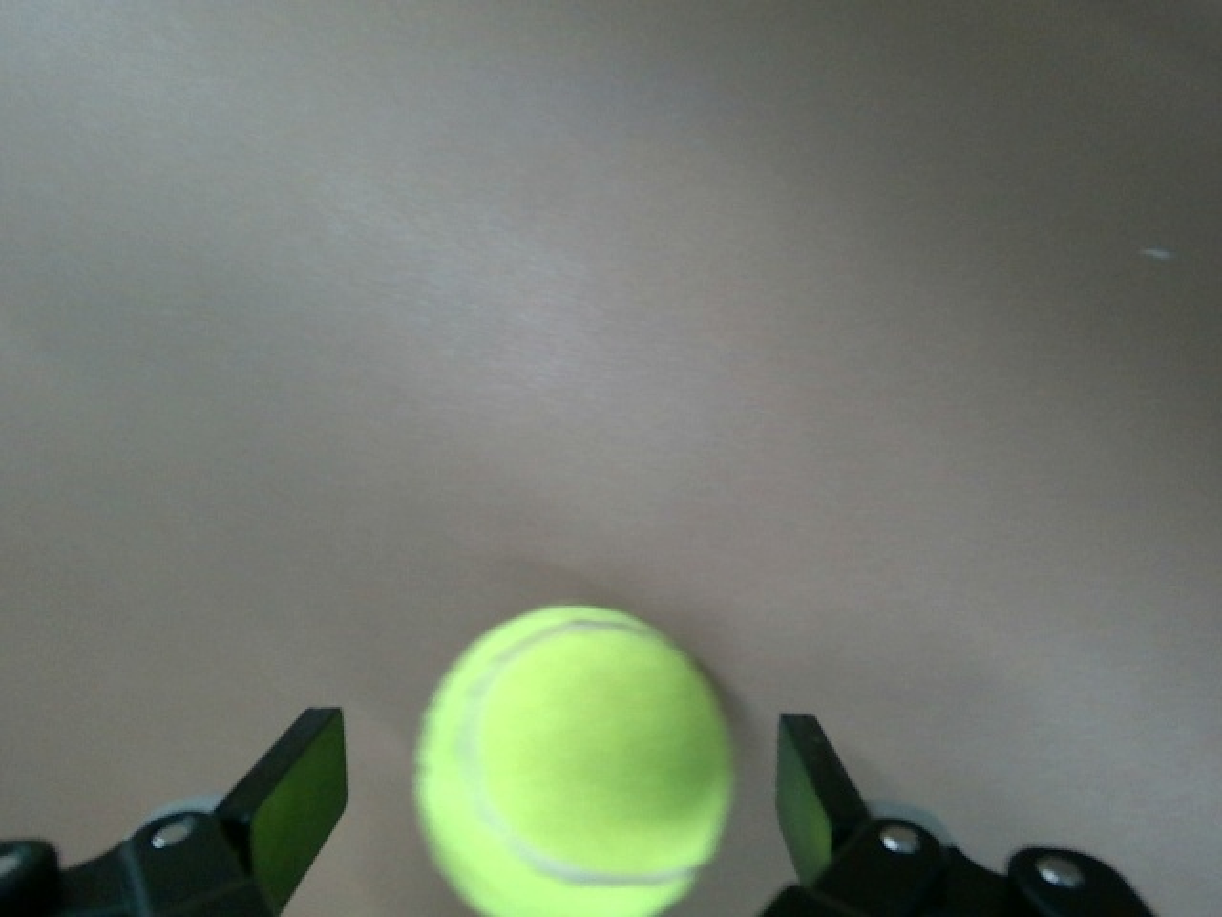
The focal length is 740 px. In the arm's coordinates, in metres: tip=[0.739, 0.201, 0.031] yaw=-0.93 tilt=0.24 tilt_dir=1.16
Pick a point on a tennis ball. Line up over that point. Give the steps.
Tennis ball: at (575, 774)
Going straight down, the gripper lands at: (583, 706)
Offset right in the picture ≈ -0.002 m
Offset up in the picture ≈ -0.016 m
Picture right, in the arm's axes = (cos(yaw), sin(yaw)) = (cos(-0.93), sin(-0.93)) = (0.598, -0.802)
Picture up, in the arm's axes = (-sin(yaw), cos(yaw)) = (0.802, 0.598)
Move = offset right × picture right + offset up × picture up = -0.002 × (0.598, -0.802) + (-0.016) × (0.802, 0.598) = (-0.014, -0.008) m
New position = tip + move = (0.739, 0.201) + (-0.014, -0.008) = (0.725, 0.193) m
Distance to move = √((-0.014)² + (-0.008)²) = 0.016 m
Already lined up (within 0.02 m)? 0.016 < 0.02, so yes
